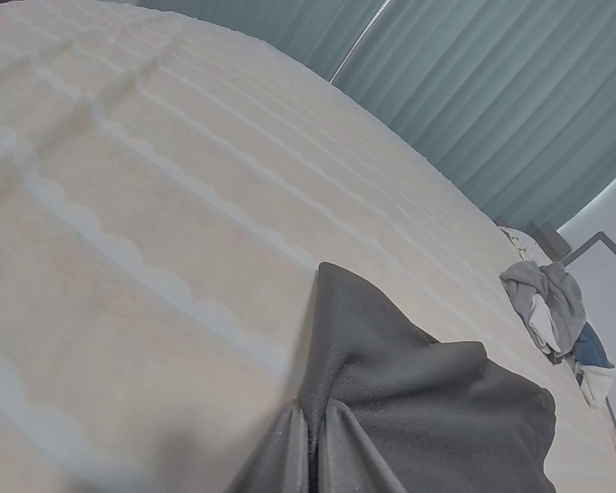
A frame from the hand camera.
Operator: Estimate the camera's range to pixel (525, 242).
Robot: Around 108.0 centimeters.
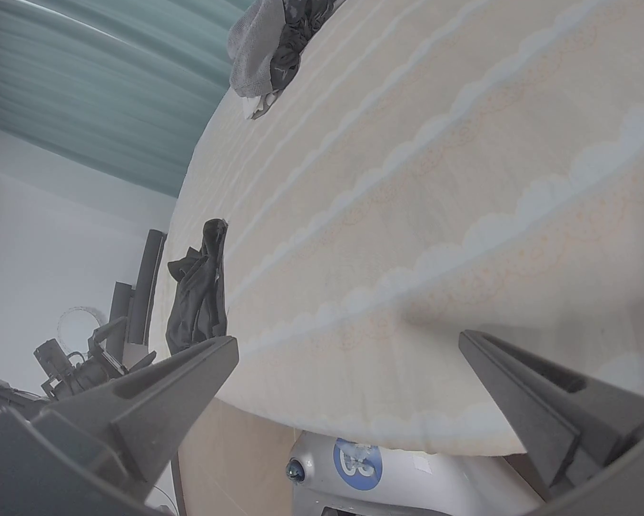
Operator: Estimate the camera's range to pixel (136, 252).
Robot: Around 236.4 centimeters.
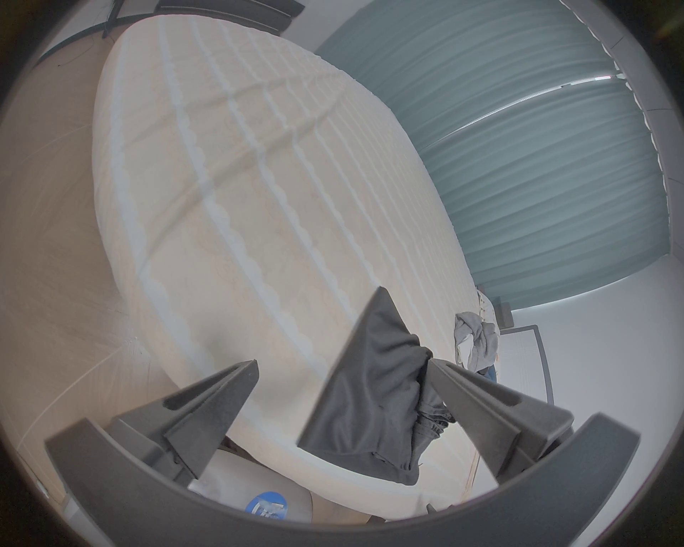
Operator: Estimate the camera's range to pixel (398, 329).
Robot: Around 27.3 centimeters.
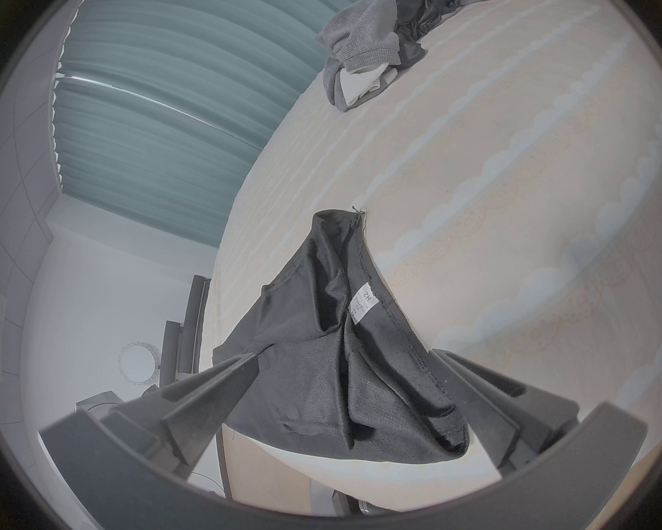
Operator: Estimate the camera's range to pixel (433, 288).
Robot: Around 11.3 centimeters.
